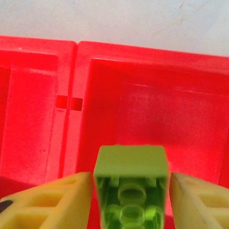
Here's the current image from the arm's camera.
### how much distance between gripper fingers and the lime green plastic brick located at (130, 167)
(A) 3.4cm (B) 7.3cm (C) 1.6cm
C

